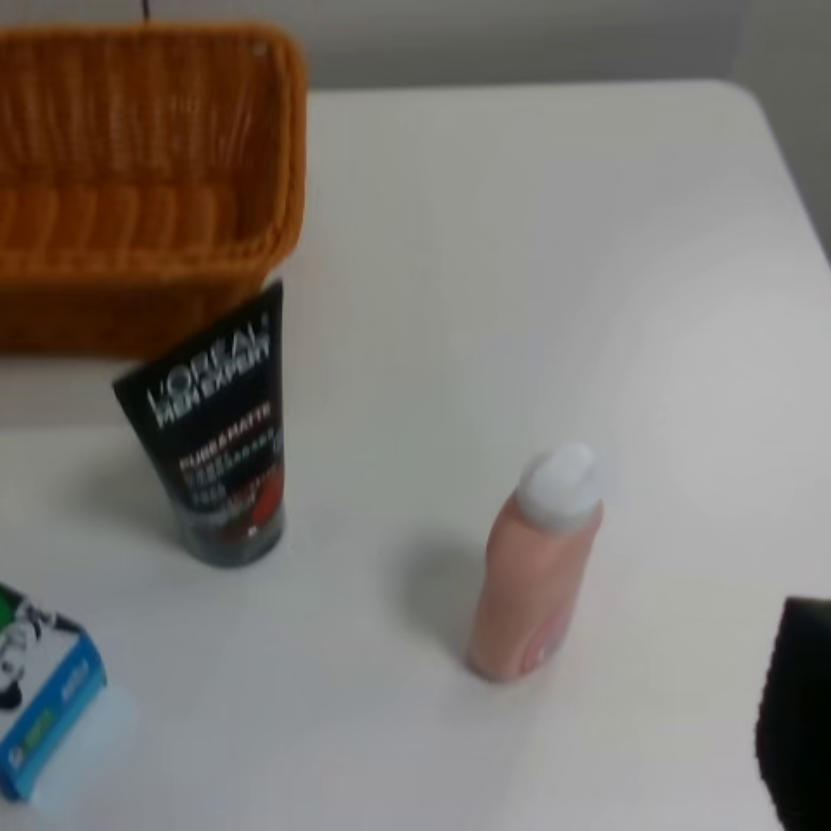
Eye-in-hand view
**To crop away whatever lies beyond the dark tube, on the side opposite the bottle seen at (x=547, y=527), which edge of the image would you trim, left or right?**
left

**Suppose a check flags an error unless the dark tube sits right of the gripper from the camera's view. Would the check pass?**
no

**Annotating this image, I draw a line starting at the gripper and ending at the bottle seen at (x=547, y=527). Does it head right or left?**
right

